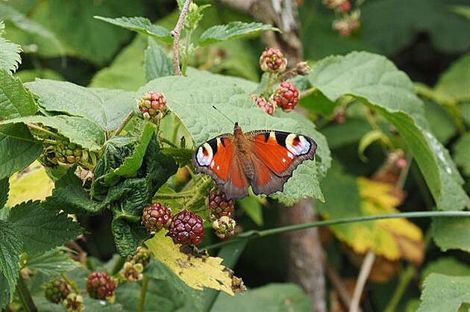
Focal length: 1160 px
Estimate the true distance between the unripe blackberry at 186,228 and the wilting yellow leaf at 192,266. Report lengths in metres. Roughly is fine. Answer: 0.04 metres
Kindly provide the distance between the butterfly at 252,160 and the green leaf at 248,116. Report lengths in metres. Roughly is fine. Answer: 0.03 metres
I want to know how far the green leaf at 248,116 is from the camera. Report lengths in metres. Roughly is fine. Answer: 0.53 metres
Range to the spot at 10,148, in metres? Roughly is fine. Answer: 0.51 metres
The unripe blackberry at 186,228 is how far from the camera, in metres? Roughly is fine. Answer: 0.50 metres
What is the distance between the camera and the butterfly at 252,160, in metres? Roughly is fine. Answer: 0.50 metres
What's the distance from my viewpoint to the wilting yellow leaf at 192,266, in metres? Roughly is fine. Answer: 0.54 metres
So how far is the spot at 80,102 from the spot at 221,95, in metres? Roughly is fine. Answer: 0.07 metres
